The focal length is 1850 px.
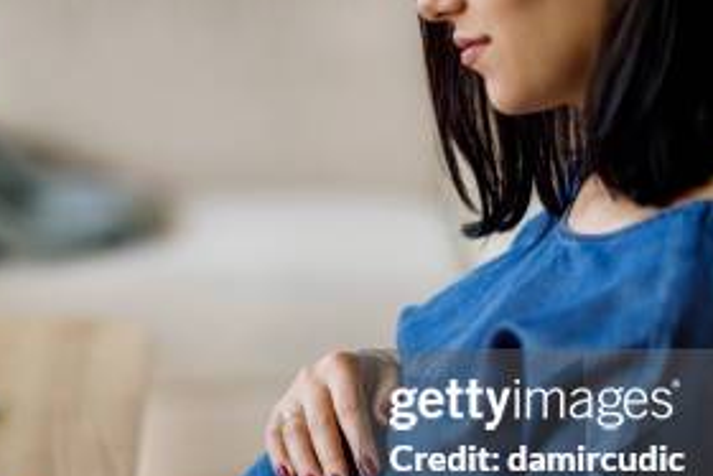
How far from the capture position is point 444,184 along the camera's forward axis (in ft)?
10.2

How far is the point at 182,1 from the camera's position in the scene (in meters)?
3.19

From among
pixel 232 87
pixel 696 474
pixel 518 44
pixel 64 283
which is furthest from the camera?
pixel 232 87

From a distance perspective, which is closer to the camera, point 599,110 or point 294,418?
point 599,110

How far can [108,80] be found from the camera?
3.18 meters

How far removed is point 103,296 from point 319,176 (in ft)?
2.11

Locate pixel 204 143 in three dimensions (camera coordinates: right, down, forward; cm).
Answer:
(-26, -16, 319)

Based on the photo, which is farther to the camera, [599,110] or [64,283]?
[64,283]

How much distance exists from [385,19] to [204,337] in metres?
0.82

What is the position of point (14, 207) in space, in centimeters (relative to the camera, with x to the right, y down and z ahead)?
(-53, -5, 283)

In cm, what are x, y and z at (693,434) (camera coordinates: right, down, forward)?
(15, 9, 84)

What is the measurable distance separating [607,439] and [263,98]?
2389mm

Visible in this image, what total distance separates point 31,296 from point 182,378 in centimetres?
26

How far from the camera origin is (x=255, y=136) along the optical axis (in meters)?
3.19

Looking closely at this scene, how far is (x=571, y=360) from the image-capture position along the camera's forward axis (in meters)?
0.87

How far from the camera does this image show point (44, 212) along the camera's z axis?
2846 millimetres

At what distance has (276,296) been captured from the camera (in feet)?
8.75

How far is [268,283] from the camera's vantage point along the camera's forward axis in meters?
2.70

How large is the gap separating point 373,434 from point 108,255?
1.72 m

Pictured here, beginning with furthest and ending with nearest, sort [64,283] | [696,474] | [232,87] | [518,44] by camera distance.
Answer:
1. [232,87]
2. [64,283]
3. [518,44]
4. [696,474]

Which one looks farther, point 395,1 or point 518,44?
point 395,1

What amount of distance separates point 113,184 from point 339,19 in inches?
19.3

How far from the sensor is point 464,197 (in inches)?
52.0
